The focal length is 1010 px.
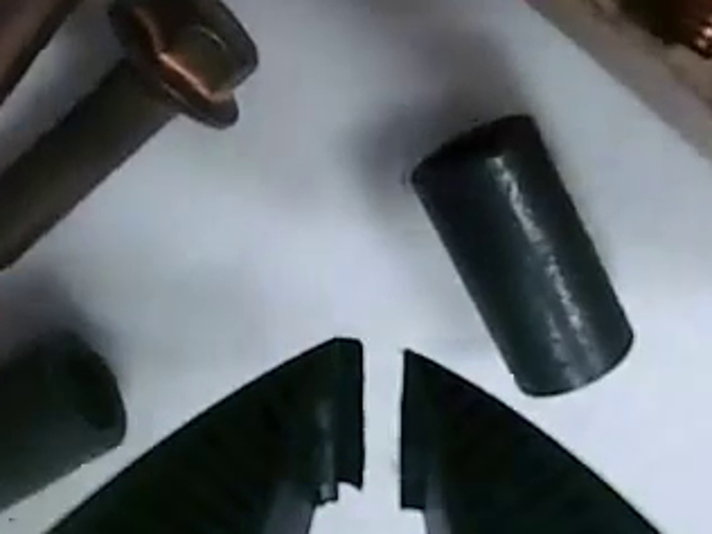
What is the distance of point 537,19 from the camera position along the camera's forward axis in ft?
0.452

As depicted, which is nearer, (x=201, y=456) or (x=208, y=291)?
(x=201, y=456)

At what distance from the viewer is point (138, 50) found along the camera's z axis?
0.125 m

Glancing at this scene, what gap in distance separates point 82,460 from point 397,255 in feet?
0.174

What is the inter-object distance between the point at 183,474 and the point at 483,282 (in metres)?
0.047

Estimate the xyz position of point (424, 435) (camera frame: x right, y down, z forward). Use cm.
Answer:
(0.8, 2.0, 12.2)

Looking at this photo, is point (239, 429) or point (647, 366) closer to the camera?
point (239, 429)

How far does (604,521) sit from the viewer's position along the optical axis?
0.330ft

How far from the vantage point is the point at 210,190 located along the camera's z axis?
14.6cm

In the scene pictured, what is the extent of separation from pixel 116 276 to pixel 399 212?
42 mm

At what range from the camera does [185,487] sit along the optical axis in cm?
10.8

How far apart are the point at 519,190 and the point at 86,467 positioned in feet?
0.260

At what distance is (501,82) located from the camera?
141mm

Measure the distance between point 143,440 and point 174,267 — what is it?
28mm

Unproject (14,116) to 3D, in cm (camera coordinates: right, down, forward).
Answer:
(-4.7, -2.1, 14.4)

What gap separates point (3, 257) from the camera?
14.5 centimetres

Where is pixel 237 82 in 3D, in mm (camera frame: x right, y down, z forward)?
(-15, -23, 129)

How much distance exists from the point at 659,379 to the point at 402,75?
0.199 feet

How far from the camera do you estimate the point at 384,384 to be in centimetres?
15.5

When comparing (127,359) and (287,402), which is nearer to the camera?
(287,402)

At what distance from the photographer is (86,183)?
0.140m
